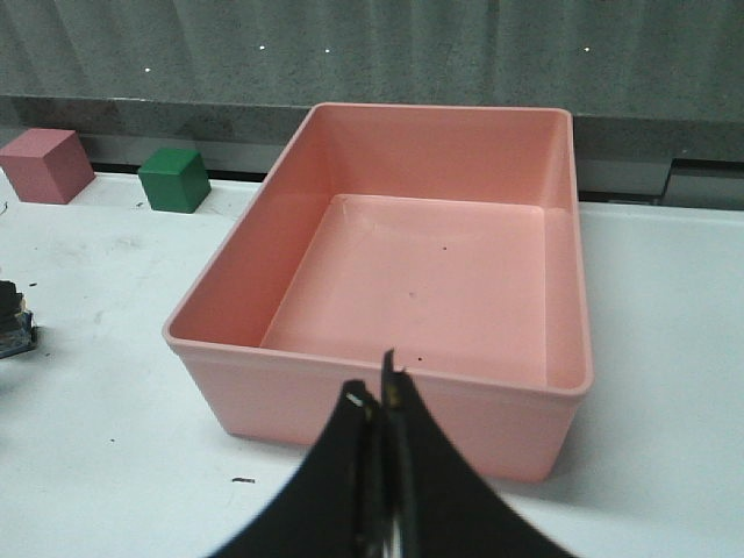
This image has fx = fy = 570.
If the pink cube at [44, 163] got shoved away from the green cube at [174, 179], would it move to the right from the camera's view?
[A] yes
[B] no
B
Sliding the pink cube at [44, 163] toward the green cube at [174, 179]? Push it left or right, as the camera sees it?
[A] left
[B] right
B
